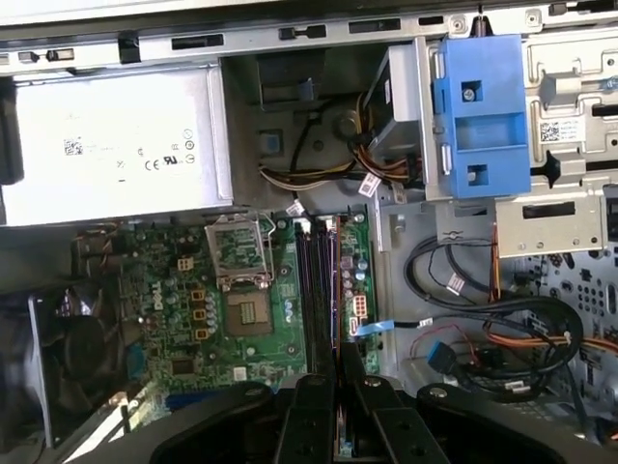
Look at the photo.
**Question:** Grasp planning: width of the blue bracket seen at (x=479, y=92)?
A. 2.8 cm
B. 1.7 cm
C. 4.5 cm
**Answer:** C

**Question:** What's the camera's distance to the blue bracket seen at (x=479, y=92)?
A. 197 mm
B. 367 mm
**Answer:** A

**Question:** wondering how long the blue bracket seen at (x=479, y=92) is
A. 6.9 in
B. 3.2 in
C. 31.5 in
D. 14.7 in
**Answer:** B

